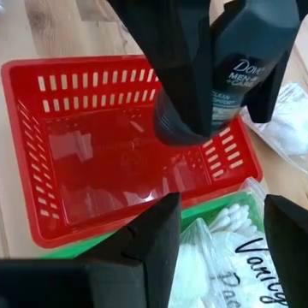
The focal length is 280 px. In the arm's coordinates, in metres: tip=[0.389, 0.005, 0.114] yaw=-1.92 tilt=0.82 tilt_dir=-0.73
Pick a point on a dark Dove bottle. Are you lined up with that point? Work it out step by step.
Dark Dove bottle: pixel (226, 86)
Going straight down, the gripper lands at: (150, 235)
Gap right in the image ≈ 0.000 m
Gap up in the image ≈ 0.050 m
Image right, in the arm's axes = (cos(yaw), sin(yaw)) = (cos(-1.92), sin(-1.92)) = (-0.342, -0.940)
Image up, in the arm's axes = (-sin(yaw), cos(yaw)) = (0.940, -0.342)
Move = gap right · image right + gap up · image up = 0.000 · (-0.342, -0.940) + 0.050 · (0.940, -0.342) = (0.047, -0.017) m
Goal = tip + move = (0.389, 0.005) + (0.047, -0.017) = (0.436, -0.012) m
Distance to move = √(0.047² + (-0.017)²) = 0.050 m
Lined up (within 0.02 m)? 0.050 ≥ 0.02, so no
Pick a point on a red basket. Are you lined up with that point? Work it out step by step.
Red basket: pixel (25, 154)
Going straight down, the gripper lands at: (150, 235)
Gap right in the image ≈ -0.086 m
Gap up in the image ≈ 0.035 m
Image right, in the arm's axes = (cos(yaw), sin(yaw)) = (cos(-1.92), sin(-1.92)) = (-0.342, -0.940)
Image up, in the arm's axes = (-sin(yaw), cos(yaw)) = (0.940, -0.342)
Move = gap right · image right + gap up · image up = -0.086 · (-0.342, -0.940) + 0.035 · (0.940, -0.342) = (0.062, 0.069) m
Goal = tip + move = (0.389, 0.005) + (0.062, 0.069) = (0.451, 0.074) m
Distance to move = √(0.062² + 0.069²) = 0.093 m
Lined up (within 0.02 m)? 0.093 ≥ 0.02, so no
